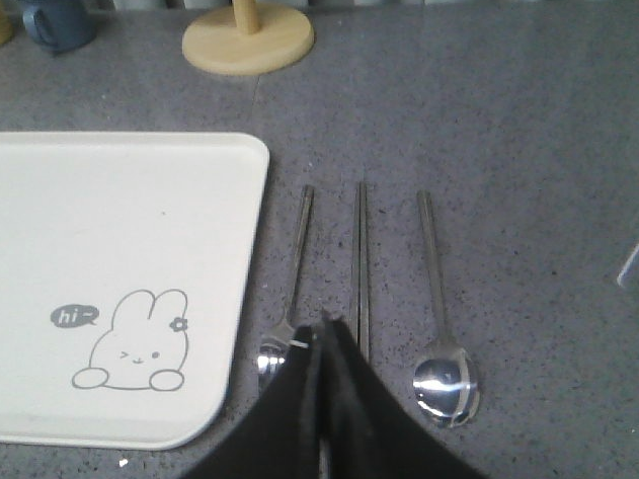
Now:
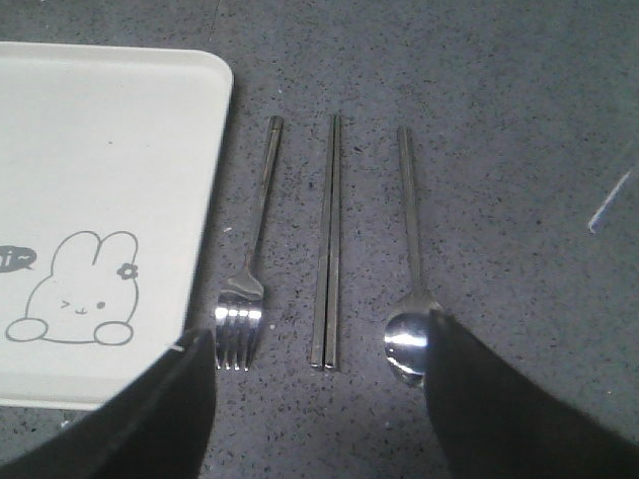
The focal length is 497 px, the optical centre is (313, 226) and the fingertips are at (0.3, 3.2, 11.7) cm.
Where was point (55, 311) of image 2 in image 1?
[115, 361]
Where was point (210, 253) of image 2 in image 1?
[251, 307]
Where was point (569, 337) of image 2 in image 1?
[591, 379]
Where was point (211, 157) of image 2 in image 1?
[251, 222]
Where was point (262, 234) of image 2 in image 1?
[298, 289]
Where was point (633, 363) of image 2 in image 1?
out of view
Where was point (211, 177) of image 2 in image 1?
[251, 240]
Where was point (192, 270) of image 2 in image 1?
[237, 322]
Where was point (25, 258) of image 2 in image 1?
[89, 315]
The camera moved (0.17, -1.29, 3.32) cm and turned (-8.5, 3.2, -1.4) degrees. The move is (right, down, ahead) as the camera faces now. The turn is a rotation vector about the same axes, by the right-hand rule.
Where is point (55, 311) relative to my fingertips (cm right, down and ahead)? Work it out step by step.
In image 1: (115, 361)
Lens distortion: small
Corrected for the turn = (115, 361) rotated by (8.5, -3.2, 1.4) degrees = (86, 281)
Parallax in x = 86 - 55 = 31 px
Pixels from centre = 86 - 313 = -227 px
Depth = (focal length * move right - pixels from centre * move ahead) / parallax = (497 * 0.17 - (-227) * 3.32) / 31 = (84.49 - (-753.64)) / 31 = 838.13 / 31 = 27.0 cm
Right of the camera = (x - centre x) * depth / focal length = (55 - 313) * 27.0 / 497 = -14.0 cm
Down from the camera = (y - centre y) * depth / focal length = (311 - 226) * 27.0 / 497 = 4.6 cm
From the fingertips = (right, down, depth) - fingertips = (-14.0, 4.6, 27.0) - (0.3, 3.2, 11.7) = (-14.3, 1.4, 15.3) cm
Would closing now pinch that exact spot? no
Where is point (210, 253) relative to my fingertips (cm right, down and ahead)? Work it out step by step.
In image 1: (251, 307)
Lens distortion: small
Corrected for the turn = (251, 307) rotated by (8.5, -3.2, 1.4) degrees = (222, 231)
Parallax in y = 231 - 253 = -22 px
Pixels from centre = 231 - 226 = 5 px
Depth = (focal length * move down - pixels from centre * move ahead) / parallax = (497 * (-1.29) - 5 * 3.32) / (-22) = (-641.13 - 16.6) / (-22) = -657.73 / (-22) = 29.9 cm
Right of the camera = (x - centre x) * depth / focal length = (210 - 313) * 29.9 / 497 = -6.2 cm
Down from the camera = (y - centre y) * depth / focal length = (253 - 226) * 29.9 / 497 = 1.6 cm
From the fingertips = (right, down, depth) - fingertips = (-6.2, 1.6, 29.9) - (0.3, 3.2, 11.7) = (-6.5, -1.6, 18.2) cm
Would closing now pinch that exact spot? no
